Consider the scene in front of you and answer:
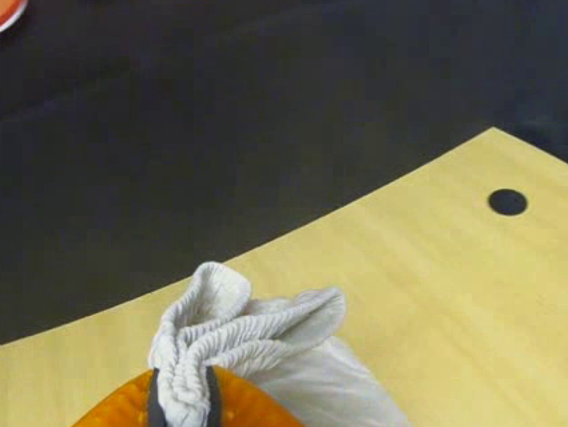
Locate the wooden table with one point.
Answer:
(560, 324)

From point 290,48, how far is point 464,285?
307 millimetres

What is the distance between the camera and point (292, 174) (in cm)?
46.9

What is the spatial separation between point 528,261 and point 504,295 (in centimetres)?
5.6

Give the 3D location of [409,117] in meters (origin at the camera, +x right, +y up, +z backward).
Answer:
(0.164, 0.132, -0.514)

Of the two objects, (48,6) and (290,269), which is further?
(290,269)

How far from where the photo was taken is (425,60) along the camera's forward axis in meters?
0.473

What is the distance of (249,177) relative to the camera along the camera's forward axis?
0.442 m

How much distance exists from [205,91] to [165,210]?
141 mm

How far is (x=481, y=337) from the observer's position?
0.339 meters

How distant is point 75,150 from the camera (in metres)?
0.335

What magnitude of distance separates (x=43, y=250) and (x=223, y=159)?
0.210m

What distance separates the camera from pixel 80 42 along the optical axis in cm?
27.9

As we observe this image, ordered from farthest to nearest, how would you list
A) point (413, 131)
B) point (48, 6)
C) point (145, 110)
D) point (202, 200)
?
point (413, 131) > point (202, 200) > point (145, 110) > point (48, 6)

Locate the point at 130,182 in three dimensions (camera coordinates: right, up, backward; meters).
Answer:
(-0.143, 0.032, -0.378)

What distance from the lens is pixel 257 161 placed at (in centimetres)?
43.6

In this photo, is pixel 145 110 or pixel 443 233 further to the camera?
pixel 443 233

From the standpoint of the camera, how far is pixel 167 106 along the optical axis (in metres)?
0.355
